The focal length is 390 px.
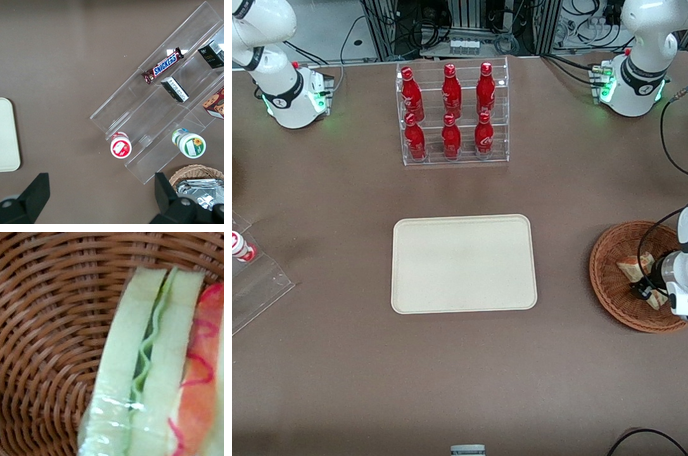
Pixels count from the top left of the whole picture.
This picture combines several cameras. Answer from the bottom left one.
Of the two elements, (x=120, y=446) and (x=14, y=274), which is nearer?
(x=120, y=446)

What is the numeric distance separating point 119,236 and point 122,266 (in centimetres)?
1.3

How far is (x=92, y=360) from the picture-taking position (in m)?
0.19

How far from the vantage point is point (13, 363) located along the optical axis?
20.2 cm

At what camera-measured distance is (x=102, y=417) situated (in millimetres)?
123

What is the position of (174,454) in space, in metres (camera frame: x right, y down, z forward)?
(0.019, 0.034, 0.114)

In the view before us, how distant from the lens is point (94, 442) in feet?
0.40

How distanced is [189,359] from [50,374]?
0.306ft

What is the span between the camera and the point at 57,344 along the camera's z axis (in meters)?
0.20

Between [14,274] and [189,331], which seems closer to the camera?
[189,331]

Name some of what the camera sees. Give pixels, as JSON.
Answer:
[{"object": "clear-wrapped triangular white-bread sandwich", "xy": [161, 454]}]

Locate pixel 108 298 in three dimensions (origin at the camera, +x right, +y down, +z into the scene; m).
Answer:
(-0.001, -0.021, 0.184)

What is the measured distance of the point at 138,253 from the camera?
0.17m

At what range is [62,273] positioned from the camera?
0.597 ft

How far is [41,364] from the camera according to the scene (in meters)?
0.20

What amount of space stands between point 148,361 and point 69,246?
0.245 feet

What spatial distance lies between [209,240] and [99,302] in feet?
0.19
